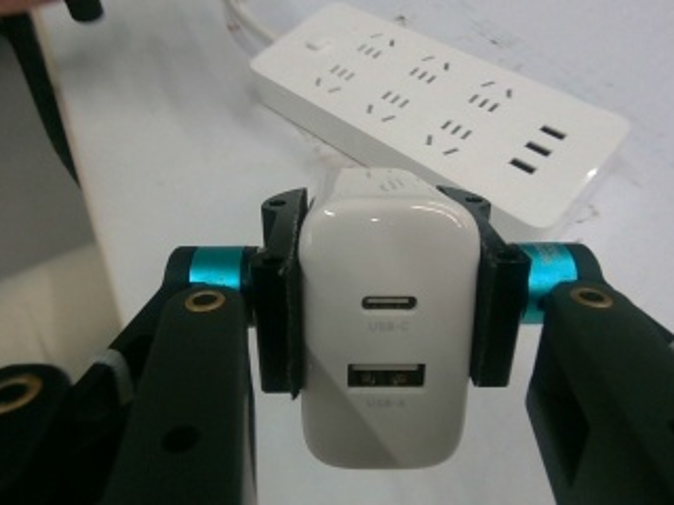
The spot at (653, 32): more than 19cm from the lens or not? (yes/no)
Yes
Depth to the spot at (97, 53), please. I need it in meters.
0.383m
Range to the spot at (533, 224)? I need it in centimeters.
20.8cm
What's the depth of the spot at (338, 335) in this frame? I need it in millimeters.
88mm
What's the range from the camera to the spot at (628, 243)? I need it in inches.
9.0in
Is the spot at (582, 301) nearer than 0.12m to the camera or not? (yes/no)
Yes
